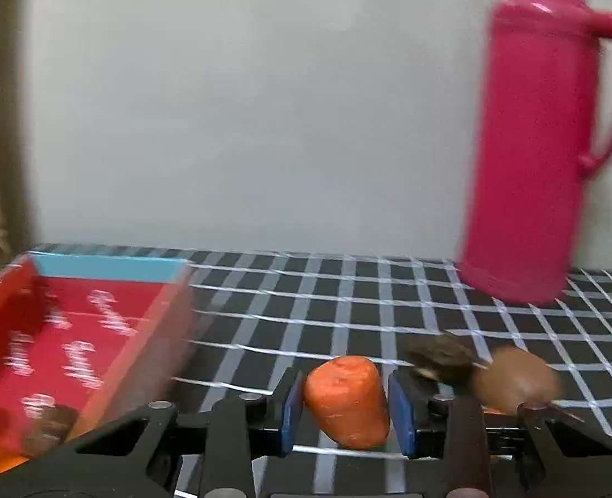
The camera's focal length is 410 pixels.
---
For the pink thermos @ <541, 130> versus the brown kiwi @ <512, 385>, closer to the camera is the brown kiwi.
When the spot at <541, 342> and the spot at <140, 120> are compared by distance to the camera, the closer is the spot at <541, 342>.
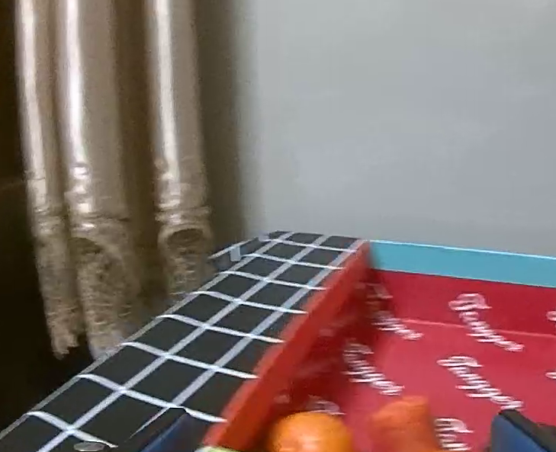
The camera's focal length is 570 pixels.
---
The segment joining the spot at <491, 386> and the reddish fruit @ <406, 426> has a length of 3 in.
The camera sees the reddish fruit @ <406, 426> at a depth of 10 in.
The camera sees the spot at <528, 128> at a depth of 21 in.
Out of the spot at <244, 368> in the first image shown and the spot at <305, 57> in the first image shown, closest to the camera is the spot at <244, 368> in the first image shown.
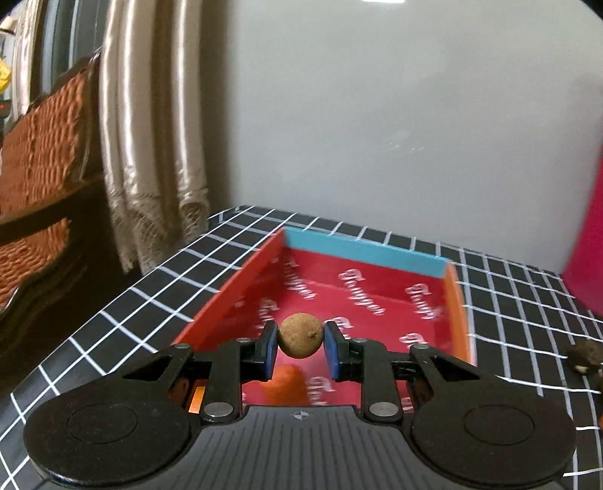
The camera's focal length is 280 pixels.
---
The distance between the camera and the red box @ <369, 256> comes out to 11 in.
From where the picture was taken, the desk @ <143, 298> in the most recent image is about 10 in away.
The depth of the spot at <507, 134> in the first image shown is 14 in.
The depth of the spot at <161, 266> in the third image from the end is 13 in.
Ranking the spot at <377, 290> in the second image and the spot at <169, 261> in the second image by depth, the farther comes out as the spot at <169, 261> in the second image.
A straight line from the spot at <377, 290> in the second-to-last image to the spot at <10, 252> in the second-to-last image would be 19 in long.
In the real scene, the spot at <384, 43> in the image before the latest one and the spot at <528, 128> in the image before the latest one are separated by 7 in, point to point.
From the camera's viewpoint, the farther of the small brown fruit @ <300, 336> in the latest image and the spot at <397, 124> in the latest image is the spot at <397, 124> in the latest image.
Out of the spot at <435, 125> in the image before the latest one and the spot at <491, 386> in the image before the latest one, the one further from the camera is the spot at <435, 125> in the image before the latest one.
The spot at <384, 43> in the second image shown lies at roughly 23 in from the camera.
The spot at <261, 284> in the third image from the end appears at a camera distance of 17 in.
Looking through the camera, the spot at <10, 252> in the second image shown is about 26 in away.
